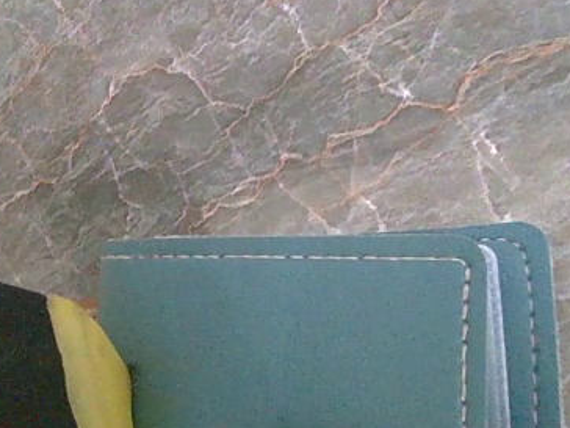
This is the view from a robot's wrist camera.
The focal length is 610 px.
What's the distance from my viewpoint to the credit cards at column 490, row 356? Measure in cm. Digits only. -> 9.0
Which object lies further away from the lens, point column 262, row 152 or point column 337, row 414? -> point column 262, row 152
What's the range from the camera to point column 409, row 355? Measure in cm. Digits only. -> 9.1
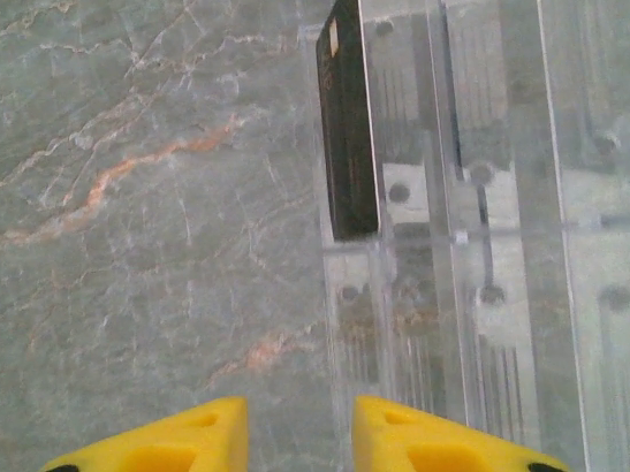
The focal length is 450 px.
What's the distance from my viewpoint to point column 308, row 158? Measure in cm. Digits only. -> 19.6
Which object lies further away from the lens, point column 152, row 259 or point column 622, row 223? -> point column 152, row 259
What's the range from the camera to point column 146, row 395? Measure in cm. Digits only. -> 20.9
